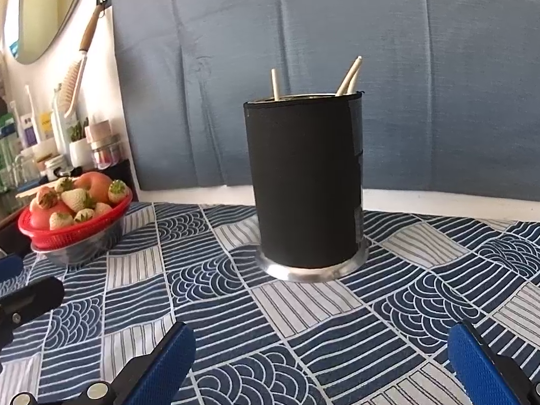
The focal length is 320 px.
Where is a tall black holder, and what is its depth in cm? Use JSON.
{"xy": [302, 139], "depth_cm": 23.5}
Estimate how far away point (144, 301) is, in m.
0.266
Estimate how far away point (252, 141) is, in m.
0.256
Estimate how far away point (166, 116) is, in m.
0.502
